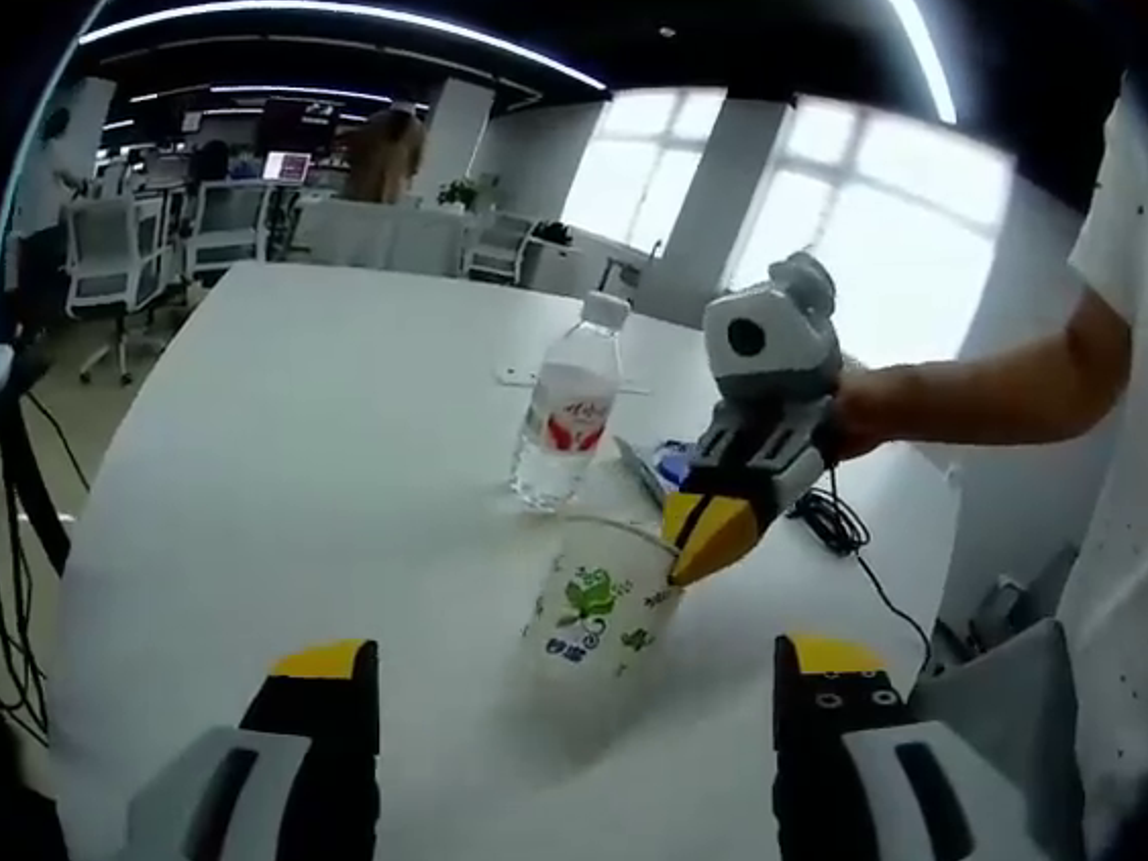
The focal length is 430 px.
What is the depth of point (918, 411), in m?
0.236
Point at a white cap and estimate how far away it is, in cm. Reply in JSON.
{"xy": [608, 311], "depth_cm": 27.8}
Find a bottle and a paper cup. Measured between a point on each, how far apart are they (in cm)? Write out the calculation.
Bottle: at (580, 376), depth ≈ 29.2 cm
Paper cup: at (608, 600), depth ≈ 18.1 cm
Offset in the image plane ≈ 11.8 cm
Depth offset = 29.2 − 18.1 = 11.1 cm
Distance = √(offset in the image plane² + depth offset²) = √(11.8² + 11.1²) = 16.2 cm
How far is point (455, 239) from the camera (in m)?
1.081
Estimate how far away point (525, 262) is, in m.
3.328
